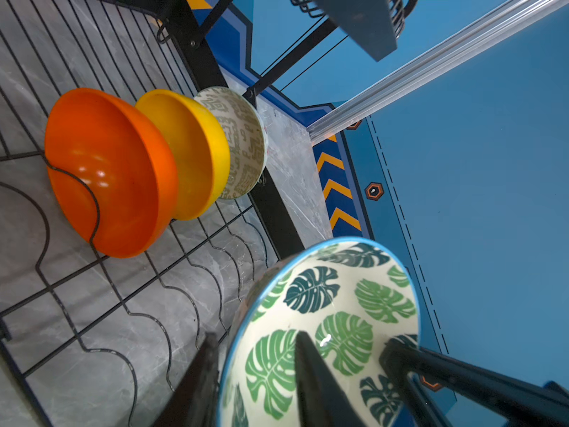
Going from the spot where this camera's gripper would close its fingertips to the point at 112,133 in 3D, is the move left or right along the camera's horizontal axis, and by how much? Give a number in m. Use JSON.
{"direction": "left", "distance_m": 0.115}

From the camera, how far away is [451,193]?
554mm

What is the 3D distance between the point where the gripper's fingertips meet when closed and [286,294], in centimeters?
6.1

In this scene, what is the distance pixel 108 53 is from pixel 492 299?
72.1 centimetres

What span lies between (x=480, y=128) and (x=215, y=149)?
0.586 m

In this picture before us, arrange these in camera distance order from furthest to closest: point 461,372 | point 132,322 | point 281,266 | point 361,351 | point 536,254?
1. point 536,254
2. point 132,322
3. point 361,351
4. point 461,372
5. point 281,266

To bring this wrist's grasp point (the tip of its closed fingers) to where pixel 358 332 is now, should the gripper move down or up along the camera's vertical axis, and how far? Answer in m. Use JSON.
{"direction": "down", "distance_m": 0.025}

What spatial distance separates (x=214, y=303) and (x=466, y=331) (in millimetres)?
515

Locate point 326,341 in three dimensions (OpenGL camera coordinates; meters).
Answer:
(0.028, -0.082, -0.170)

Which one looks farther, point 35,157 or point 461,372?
point 35,157

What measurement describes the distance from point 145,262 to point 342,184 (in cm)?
56.8

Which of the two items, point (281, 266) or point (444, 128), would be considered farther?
point (444, 128)

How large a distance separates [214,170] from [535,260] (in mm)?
588

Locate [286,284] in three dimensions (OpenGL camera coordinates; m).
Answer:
(0.000, -0.042, -0.154)

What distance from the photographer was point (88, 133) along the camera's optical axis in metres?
0.161

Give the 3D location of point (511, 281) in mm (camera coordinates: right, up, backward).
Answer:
(416, -117, -491)

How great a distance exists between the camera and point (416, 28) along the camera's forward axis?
19.94 inches

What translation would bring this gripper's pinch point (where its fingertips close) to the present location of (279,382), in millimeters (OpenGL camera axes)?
(6, -50, -57)

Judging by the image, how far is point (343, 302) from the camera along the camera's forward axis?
0.165 m

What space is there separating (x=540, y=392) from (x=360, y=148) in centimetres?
60.4

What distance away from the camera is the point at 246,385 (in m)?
0.134

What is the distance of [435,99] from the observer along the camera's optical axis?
58.7cm

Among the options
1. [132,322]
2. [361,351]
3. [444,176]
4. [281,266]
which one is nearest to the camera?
[281,266]

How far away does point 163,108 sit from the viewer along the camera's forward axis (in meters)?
0.191

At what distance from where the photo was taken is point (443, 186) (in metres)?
0.563

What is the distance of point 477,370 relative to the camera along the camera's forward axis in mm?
141

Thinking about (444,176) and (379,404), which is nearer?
(379,404)
